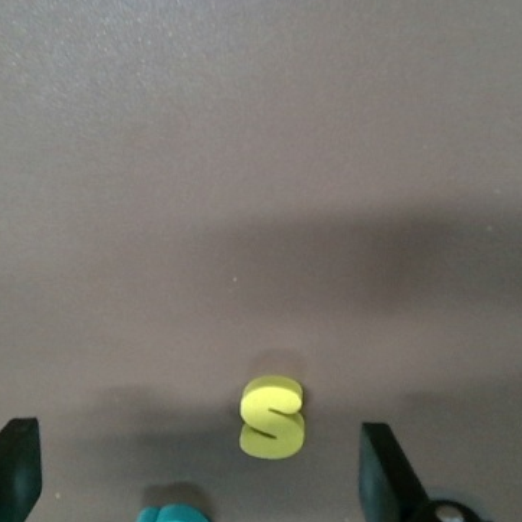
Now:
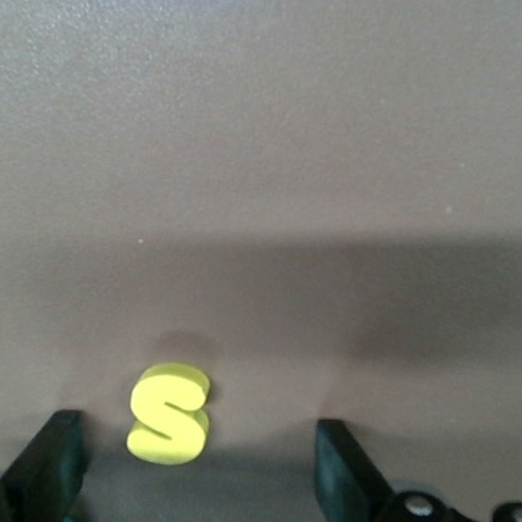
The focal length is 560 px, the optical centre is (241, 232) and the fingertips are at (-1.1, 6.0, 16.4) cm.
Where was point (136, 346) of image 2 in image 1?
[238, 364]
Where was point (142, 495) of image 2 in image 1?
[253, 485]
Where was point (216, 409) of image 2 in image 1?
[310, 411]
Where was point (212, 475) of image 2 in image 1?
[311, 464]
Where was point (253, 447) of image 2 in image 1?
[343, 439]
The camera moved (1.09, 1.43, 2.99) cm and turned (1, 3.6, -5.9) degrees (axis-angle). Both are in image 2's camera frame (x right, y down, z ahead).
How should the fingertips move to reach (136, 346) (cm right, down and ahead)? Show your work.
Same point in image 1: (238, 364)
Lens distortion: small
With the camera's turn undone = (238, 364) rotated by (-1, -3.6, 5.9) degrees = (189, 372)
Shift in x = 189 - 136 = 53 px
Pixels from centre = 189 - 241 = -52 px
Depth = (focal length * move right - pixels from centre * move ahead) / shift = (560 * 1.09 - (-52) * 2.99) / 53 = (610.4 - (-155.48)) / 53 = 765.88 / 53 = 14.5 cm
Right of the camera = (x - centre x) * depth / focal length = (136 - 241) * 14.5 / 560 = -2.7 cm
Down from the camera = (y - centre y) * depth / focal length = (346 - 232) * 14.5 / 560 = 3.0 cm
From the fingertips = (right, down, depth) - fingertips = (-2.7, 3.0, 14.5) - (-1.1, 6.0, 16.4) = (-1.6, -3.0, -1.9) cm
Would the fingertips close on that exact spot? no
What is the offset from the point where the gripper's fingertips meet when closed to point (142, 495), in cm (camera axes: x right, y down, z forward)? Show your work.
Same point in image 1: (253, 485)
Lens distortion: small
With the camera's turn undone = (253, 485) rotated by (-1, -3.6, 5.9) degrees = (191, 495)
Shift in x = 191 - 142 = 49 px
Pixels from centre = 191 - 241 = -50 px
Depth = (focal length * move right - pixels from centre * move ahead) / shift = (560 * 1.09 - (-50) * 2.99) / 49 = (610.4 - (-149.5)) / 49 = 759.9 / 49 = 15.5 cm
Right of the camera = (x - centre x) * depth / focal length = (142 - 241) * 15.5 / 560 = -2.7 cm
Down from the camera = (y - centre y) * depth / focal length = (495 - 232) * 15.5 / 560 = 7.3 cm
From the fingertips = (right, down, depth) - fingertips = (-2.7, 7.3, 15.5) - (-1.1, 6.0, 16.4) = (-1.6, 1.3, -0.9) cm
Would the fingertips close on that exact spot? maybe
